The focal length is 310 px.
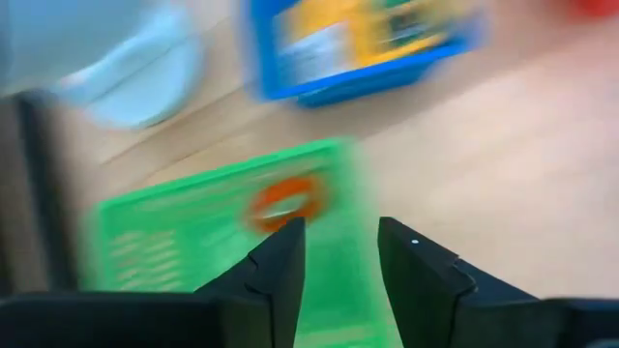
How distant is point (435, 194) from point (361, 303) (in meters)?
0.082

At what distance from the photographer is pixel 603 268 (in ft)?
0.565

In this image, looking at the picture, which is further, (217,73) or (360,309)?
(217,73)

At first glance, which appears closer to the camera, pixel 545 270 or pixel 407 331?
pixel 407 331

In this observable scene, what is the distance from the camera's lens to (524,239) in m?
0.182

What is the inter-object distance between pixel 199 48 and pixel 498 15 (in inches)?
8.58

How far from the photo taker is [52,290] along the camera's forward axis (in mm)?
222

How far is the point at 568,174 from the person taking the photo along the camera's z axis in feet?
0.601

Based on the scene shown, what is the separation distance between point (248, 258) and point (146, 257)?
6.26 inches

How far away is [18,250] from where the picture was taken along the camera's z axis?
0.774 ft

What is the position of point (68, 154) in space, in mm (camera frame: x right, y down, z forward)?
(-204, -19, 258)

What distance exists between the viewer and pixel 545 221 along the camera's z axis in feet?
0.595

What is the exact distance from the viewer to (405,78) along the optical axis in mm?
197

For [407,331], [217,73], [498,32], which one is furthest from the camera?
[217,73]

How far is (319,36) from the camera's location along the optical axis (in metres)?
0.205

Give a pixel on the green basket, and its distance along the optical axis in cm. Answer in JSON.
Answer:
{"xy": [209, 247], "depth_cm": 21.9}

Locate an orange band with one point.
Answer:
(283,201)

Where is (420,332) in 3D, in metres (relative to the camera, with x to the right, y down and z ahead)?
(0.026, 0.037, 0.074)

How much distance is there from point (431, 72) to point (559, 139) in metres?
0.086
